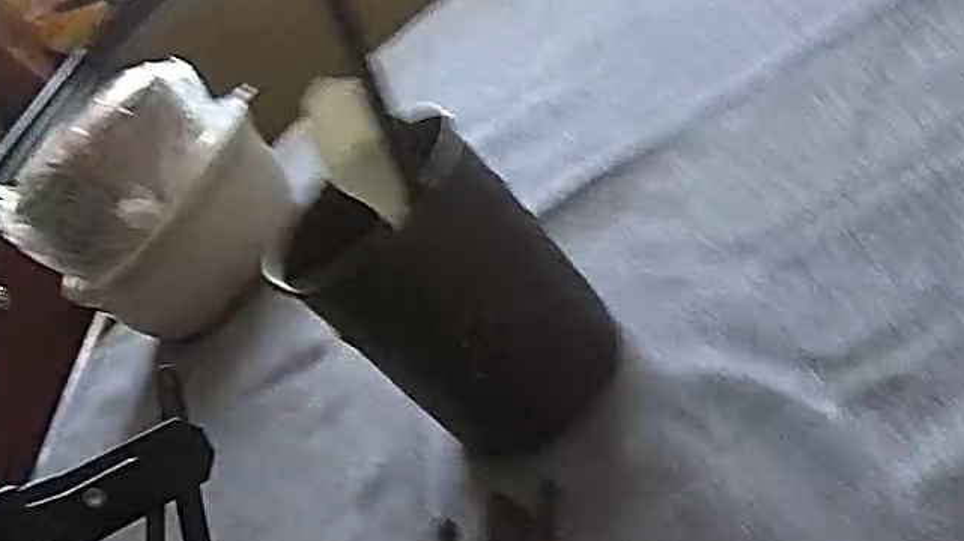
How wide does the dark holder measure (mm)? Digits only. 72
